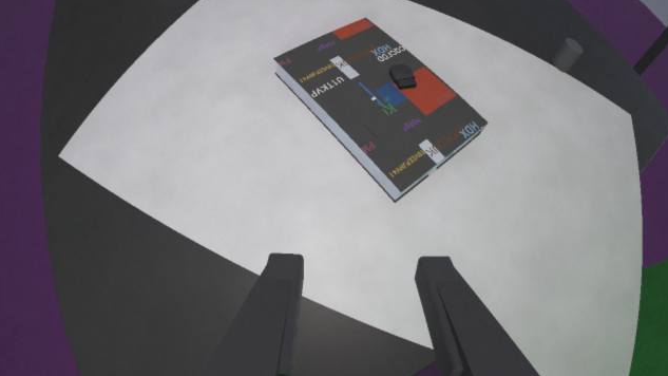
What distance is the book at x=377, y=107 from the camera at in mm?
It's about 334 mm away.

depth from camera for the cylinder at x=567, y=55
(in mm)
Estimated at 407 mm.

Give the depth of point x=637, y=258 relative to the camera. (in mm)
Maybe 309 mm.

